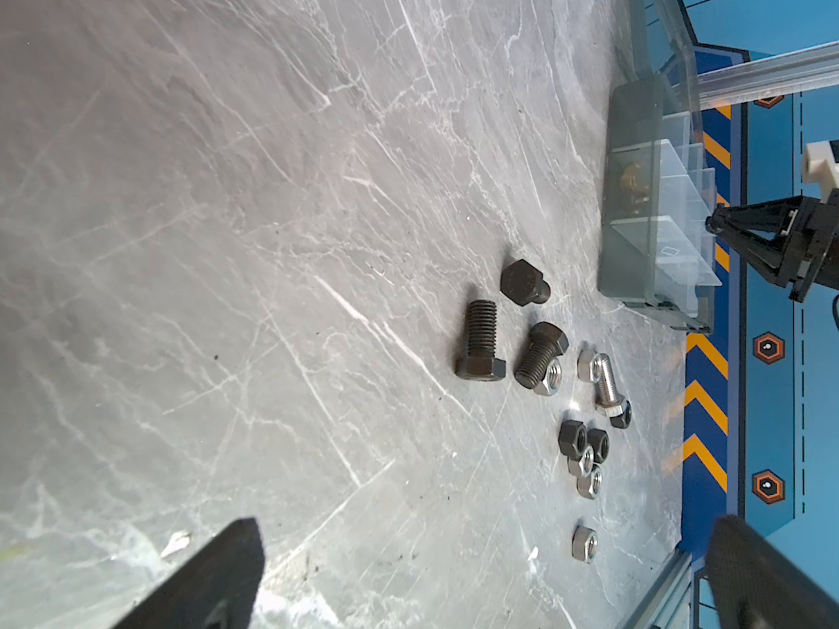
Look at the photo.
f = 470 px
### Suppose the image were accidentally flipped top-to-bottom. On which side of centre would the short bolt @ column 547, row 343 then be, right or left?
Right

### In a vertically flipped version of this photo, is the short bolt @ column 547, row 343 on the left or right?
Right

